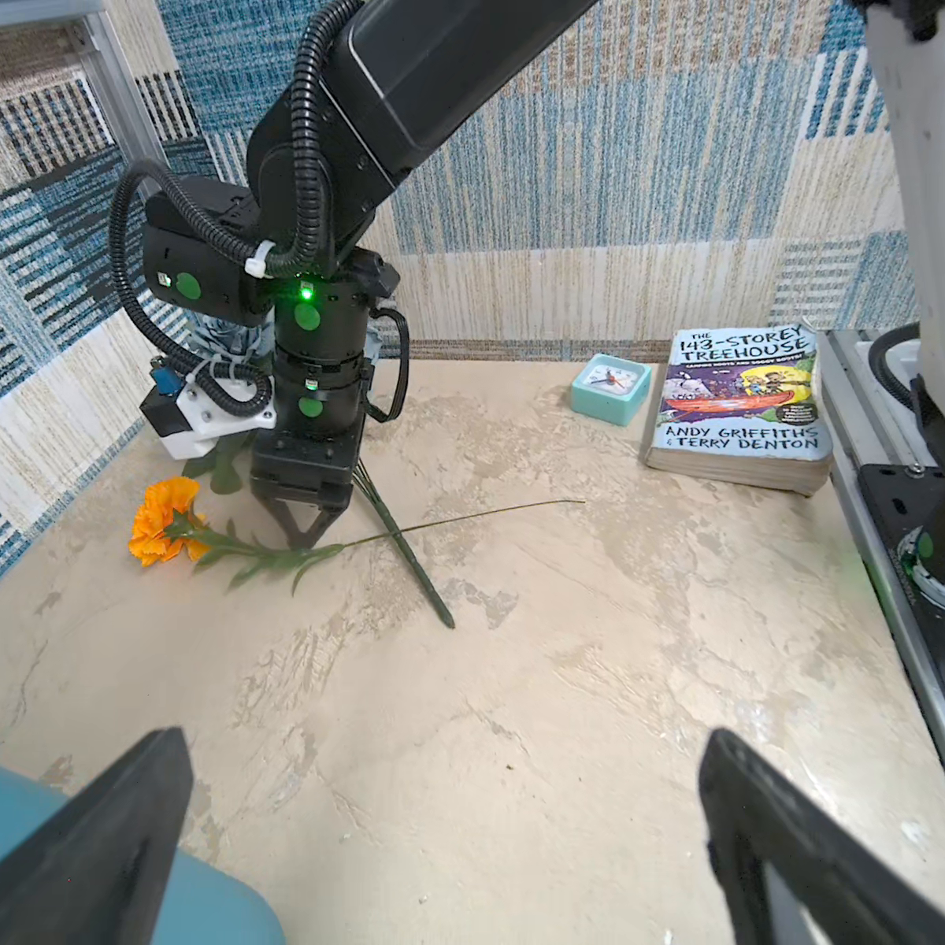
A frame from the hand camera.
If the robot picked up the orange flower, it would carry it to the book by moving it to the right in the frame.
Carrying the orange flower to the small teal clock means a horizontal move to the right in the frame.
